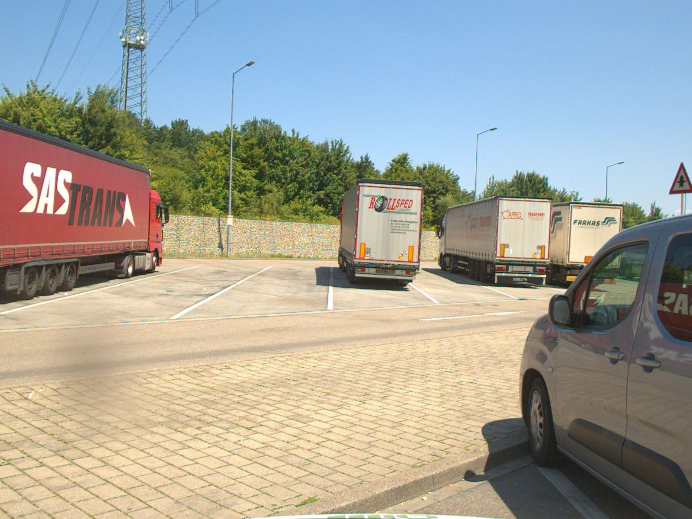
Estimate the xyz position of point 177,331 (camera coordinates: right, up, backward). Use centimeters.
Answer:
(-314, -127, -1305)

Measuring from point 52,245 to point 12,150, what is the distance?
10.6ft

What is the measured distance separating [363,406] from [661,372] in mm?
3350

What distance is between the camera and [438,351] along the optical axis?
10.0 m

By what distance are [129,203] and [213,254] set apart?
2218 cm

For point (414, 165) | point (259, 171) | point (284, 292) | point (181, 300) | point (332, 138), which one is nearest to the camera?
point (181, 300)

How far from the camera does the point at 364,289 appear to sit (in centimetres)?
2623

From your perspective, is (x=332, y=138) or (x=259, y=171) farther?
(x=332, y=138)

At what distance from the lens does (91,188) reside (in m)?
21.3

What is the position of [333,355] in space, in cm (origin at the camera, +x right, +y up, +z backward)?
(-17, -121, -926)

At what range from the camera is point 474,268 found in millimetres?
37049

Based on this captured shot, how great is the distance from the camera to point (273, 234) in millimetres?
51781

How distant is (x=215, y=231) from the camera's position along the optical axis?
48.0 meters

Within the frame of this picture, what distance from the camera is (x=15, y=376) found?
7867mm

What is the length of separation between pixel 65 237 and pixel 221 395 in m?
14.6

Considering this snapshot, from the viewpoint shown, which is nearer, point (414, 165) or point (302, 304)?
point (302, 304)

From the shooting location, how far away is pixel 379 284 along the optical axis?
29237 millimetres

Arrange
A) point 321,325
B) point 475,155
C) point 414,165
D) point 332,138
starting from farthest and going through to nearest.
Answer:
point 414,165 > point 475,155 > point 332,138 > point 321,325

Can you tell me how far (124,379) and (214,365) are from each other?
3.95ft

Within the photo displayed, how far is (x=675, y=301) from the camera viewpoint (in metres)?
3.55

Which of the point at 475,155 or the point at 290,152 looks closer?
the point at 290,152

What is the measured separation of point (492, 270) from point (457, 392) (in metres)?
26.7

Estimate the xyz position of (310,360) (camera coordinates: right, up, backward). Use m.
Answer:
(-0.44, -1.21, -8.81)
